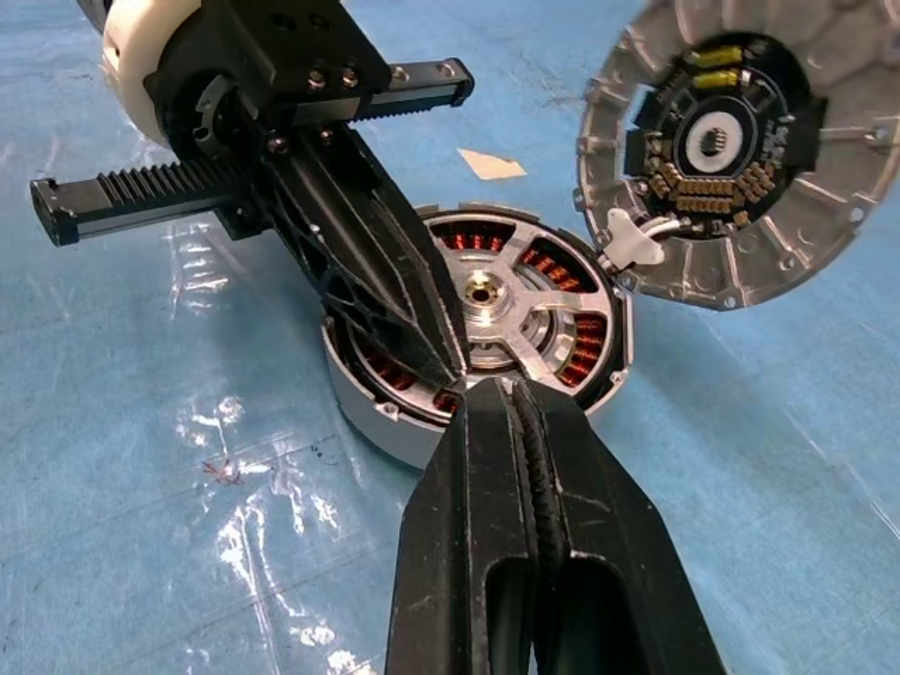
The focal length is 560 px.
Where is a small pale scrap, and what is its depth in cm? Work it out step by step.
Pixel: (492, 165)
Endpoints: (465, 162), (523, 176)
Apparent size = sqrt((523 - 465)^2 + (176 - 162)^2) = 60 px
Actual size ≈ 3.0 cm
Depth = focal length * actual size / apparent size = 560 * 3.0 / 60 = 28.0 cm
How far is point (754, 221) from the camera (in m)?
0.144
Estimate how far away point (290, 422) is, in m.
0.179
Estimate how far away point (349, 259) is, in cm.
13.6
